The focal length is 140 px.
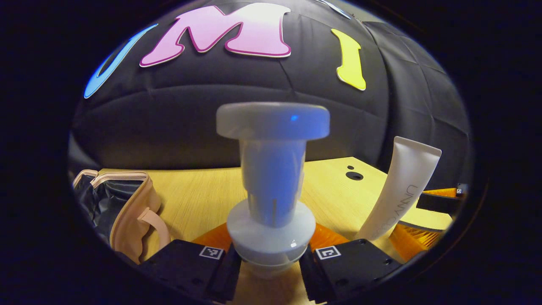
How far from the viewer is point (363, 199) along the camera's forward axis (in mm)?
229

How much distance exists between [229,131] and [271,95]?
254 millimetres

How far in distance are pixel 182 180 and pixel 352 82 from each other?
0.571m

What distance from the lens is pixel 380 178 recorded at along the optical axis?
308 millimetres

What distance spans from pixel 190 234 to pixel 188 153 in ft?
0.694

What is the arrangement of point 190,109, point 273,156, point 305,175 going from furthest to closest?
point 305,175, point 190,109, point 273,156

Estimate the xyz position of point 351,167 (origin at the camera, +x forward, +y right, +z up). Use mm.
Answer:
(373, 258, -44)

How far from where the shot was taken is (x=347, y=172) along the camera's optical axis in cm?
34.4

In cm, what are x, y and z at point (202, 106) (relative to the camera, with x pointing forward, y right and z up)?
(23.9, -14.1, 11.5)

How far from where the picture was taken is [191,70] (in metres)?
0.193

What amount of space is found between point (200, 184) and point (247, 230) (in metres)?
0.255

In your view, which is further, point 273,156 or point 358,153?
point 358,153

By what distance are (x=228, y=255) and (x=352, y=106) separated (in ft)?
1.525

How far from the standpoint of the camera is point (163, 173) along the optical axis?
0.940 ft

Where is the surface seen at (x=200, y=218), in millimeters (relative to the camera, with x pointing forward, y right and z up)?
(183, -117, -120)

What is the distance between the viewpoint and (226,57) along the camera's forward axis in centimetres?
20.2

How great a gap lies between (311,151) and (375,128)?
0.320m

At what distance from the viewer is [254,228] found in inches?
2.71

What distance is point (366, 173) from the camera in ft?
1.107

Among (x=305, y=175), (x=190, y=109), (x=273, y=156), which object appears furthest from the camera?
(x=305, y=175)

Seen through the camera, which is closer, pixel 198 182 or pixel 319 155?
pixel 198 182

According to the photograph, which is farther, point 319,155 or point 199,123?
point 319,155

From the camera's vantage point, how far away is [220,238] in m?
0.084
